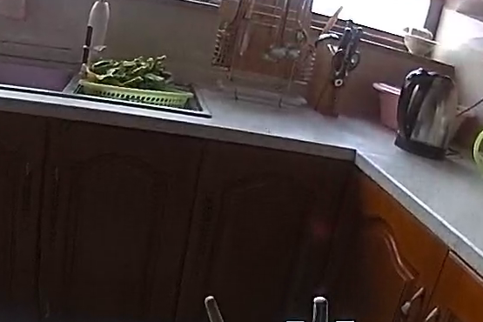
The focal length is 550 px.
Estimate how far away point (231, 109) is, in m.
1.35
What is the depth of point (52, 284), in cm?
115.4
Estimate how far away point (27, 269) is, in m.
1.12
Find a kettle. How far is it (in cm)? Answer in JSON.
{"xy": [425, 130], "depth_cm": 145.9}
